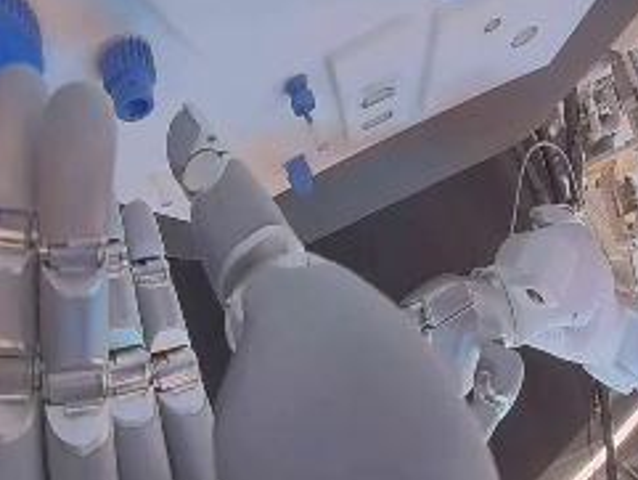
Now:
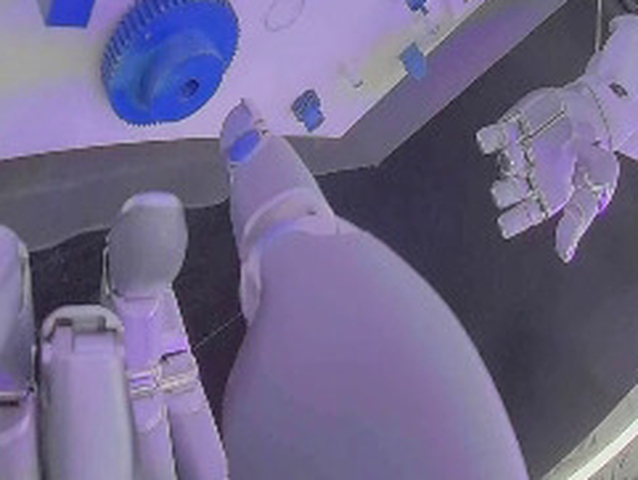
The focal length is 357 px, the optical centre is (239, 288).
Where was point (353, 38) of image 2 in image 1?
[220, 124]
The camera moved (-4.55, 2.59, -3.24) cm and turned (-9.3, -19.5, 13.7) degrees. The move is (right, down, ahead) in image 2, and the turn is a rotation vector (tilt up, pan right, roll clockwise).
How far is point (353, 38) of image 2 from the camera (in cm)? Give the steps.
Match in image 1: (220, 124)
Lens distortion: too large to triangulate
Depth ≈ 21.4 cm
